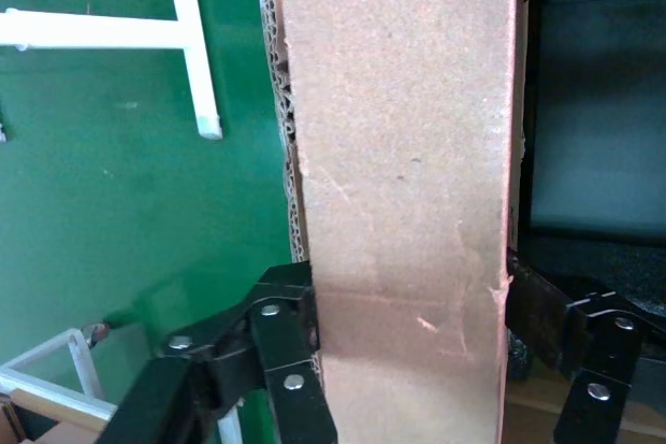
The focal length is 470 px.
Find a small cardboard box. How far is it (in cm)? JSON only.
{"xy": [402, 187], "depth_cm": 12.4}
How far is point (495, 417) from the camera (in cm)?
13.8
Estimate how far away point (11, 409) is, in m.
1.526
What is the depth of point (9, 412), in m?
1.516
